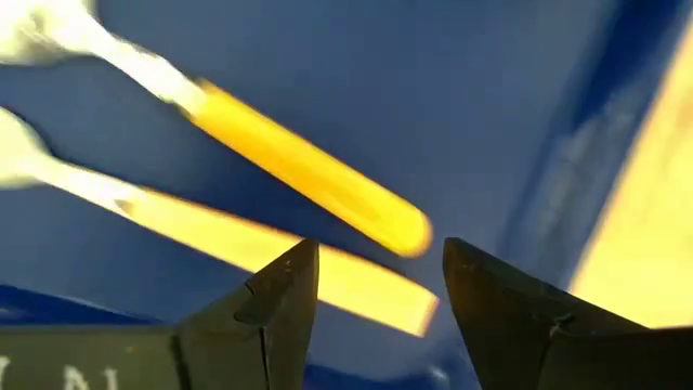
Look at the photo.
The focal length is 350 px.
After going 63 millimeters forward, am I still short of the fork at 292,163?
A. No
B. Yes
A.

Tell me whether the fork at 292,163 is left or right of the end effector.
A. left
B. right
A.

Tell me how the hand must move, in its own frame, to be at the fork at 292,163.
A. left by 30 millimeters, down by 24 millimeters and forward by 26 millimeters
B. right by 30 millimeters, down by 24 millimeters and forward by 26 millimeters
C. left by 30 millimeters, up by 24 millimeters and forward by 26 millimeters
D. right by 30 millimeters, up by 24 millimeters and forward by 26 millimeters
C.

